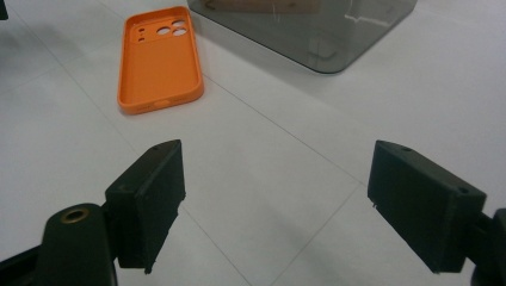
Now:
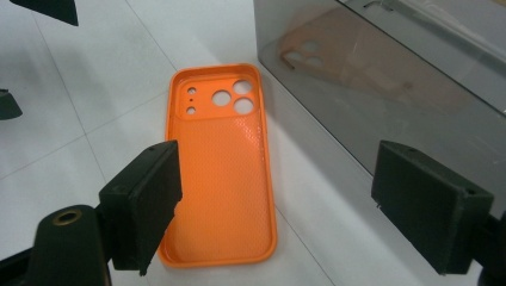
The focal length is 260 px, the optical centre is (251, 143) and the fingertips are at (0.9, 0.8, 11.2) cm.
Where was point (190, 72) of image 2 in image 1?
[138, 17]
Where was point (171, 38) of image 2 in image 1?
[124, 8]
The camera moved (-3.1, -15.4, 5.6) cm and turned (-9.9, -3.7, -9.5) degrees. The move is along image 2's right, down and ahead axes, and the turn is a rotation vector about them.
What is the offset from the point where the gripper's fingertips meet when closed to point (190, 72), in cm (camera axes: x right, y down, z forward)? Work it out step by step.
Same point in image 1: (138, 17)
Lens distortion: small
With the camera's turn undone = (138, 17) rotated by (9.9, 3.7, 9.5) degrees = (174, -58)
Disparity in y = -58 - 72 = -130 px
Pixels from centre = -58 - 143 = -201 px
Depth = (focal length * move down - pixels from centre * move ahead) / disparity = (260 * (-15.4) - (-201) * 5.6) / (-130) = (-4004 - (-1125.6)) / (-130) = -2878.4 / (-130) = 22.1 cm
Right of the camera = (x - centre x) * depth / focal length = (190 - 251) * 22.1 / 260 = -5.2 cm
Down from the camera = (y - centre y) * depth / focal length = (72 - 143) * 22.1 / 260 = -6.0 cm
From the fingertips = (right, down, depth) - fingertips = (-5.2, -6.0, 22.1) - (0.9, 0.8, 11.2) = (-6.1, -6.8, 10.9) cm
Is that point where the fingertips would close? no
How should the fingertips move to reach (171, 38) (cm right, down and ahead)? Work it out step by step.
Same point in image 1: (124, 8)
Lens distortion: small
With the camera's turn undone = (124, 8) rotated by (9.9, 3.7, 9.5) degrees = (160, -71)
Disparity in y = -71 - 38 = -109 px
Pixels from centre = -71 - 143 = -214 px
Depth = (focal length * move down - pixels from centre * move ahead) / disparity = (260 * (-15.4) - (-214) * 5.6) / (-109) = (-4004 - (-1198.4)) / (-109) = -2805.6 / (-109) = 25.7 cm
Right of the camera = (x - centre x) * depth / focal length = (171 - 251) * 25.7 / 260 = -7.9 cm
Down from the camera = (y - centre y) * depth / focal length = (38 - 143) * 25.7 / 260 = -10.4 cm
From the fingertips = (right, down, depth) - fingertips = (-7.9, -10.4, 25.7) - (0.9, 0.8, 11.2) = (-8.8, -11.2, 14.5) cm
Is that point where the fingertips would close? no
